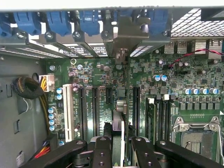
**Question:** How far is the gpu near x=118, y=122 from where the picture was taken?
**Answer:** 13.6 cm.

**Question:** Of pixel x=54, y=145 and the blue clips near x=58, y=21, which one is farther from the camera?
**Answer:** Pixel x=54, y=145.

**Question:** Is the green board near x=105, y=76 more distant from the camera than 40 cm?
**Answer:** No.

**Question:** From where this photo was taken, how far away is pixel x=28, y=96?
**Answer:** 15.2 cm.

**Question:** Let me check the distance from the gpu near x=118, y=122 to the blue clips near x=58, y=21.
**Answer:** 10.0 cm.

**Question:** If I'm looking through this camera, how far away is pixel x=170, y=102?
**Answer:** 20.0 cm.

